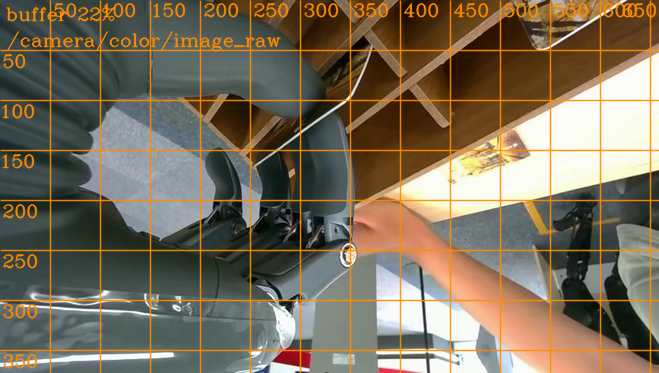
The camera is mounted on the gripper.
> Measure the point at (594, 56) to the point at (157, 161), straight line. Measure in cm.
183 centimeters.
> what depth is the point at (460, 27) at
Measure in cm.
11 centimeters.
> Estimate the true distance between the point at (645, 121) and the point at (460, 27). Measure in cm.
29 centimeters.
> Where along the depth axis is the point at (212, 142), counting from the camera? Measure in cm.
152 centimeters.
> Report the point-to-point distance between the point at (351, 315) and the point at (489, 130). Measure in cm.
101 centimeters.
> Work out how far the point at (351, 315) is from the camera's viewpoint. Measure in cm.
104 centimeters.
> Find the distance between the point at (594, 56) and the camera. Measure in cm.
10 centimeters.
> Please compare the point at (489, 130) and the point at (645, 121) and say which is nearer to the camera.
The point at (489, 130).
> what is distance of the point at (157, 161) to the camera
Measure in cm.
167 centimeters.
